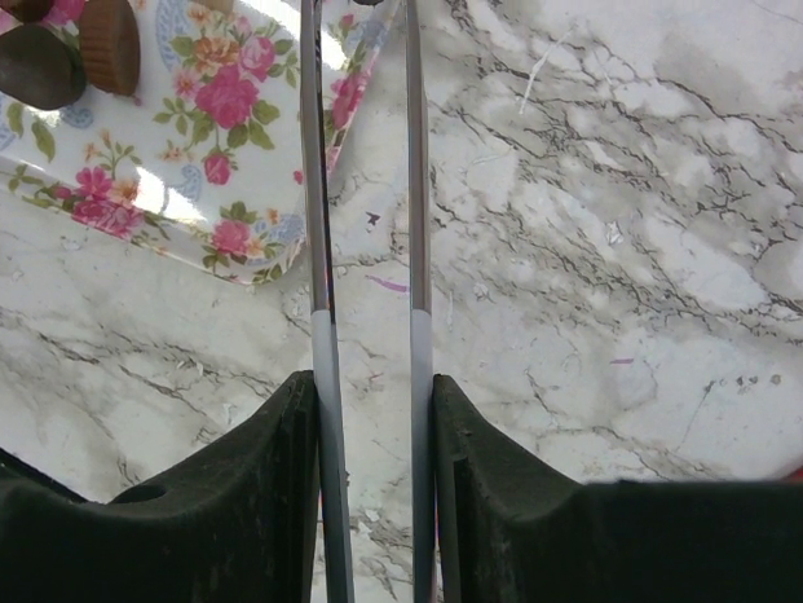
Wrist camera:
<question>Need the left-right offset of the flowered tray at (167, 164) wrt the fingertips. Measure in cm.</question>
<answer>9.7 cm to the left</answer>
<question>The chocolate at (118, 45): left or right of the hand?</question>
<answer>Left</answer>
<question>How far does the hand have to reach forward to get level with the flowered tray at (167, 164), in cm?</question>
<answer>13.0 cm</answer>
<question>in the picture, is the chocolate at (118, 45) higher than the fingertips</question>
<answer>Yes</answer>
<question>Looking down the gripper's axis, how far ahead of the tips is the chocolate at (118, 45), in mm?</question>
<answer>139 mm</answer>
